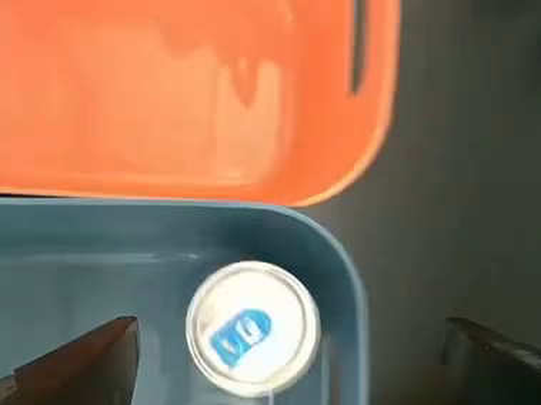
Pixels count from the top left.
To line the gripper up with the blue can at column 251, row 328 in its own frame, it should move 0.8 centimeters left and 3.7 centimeters down.
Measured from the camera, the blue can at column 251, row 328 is 18.7 centimeters away.
